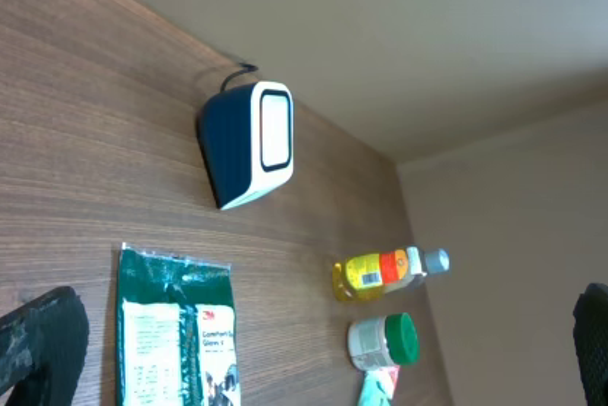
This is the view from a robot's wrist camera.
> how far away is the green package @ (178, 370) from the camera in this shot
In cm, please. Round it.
approximately 36 cm
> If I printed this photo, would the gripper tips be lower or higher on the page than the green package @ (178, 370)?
higher
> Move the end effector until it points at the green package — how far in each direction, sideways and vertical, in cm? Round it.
left by 12 cm; down by 24 cm
